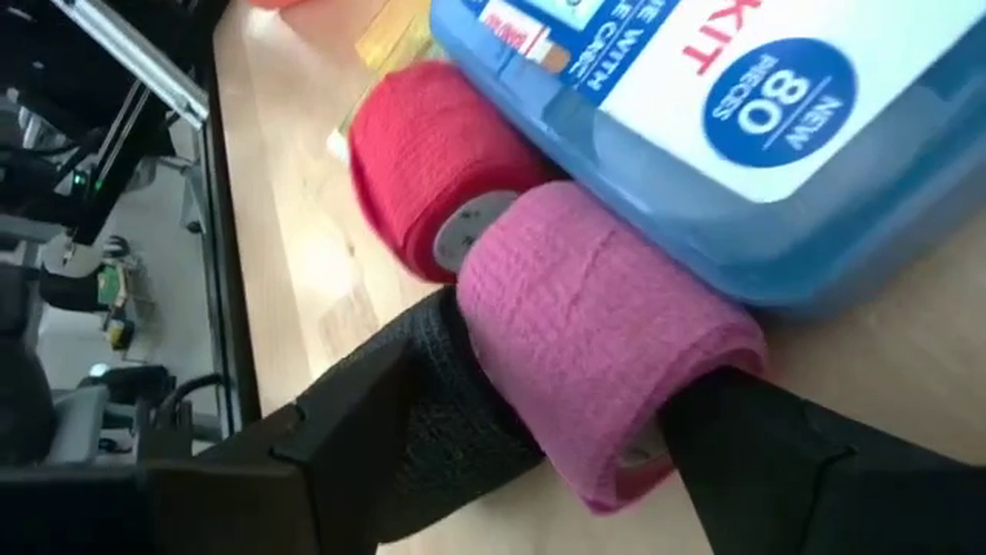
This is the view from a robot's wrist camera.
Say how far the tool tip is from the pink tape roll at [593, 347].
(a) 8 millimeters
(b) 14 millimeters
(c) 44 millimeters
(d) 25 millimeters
d
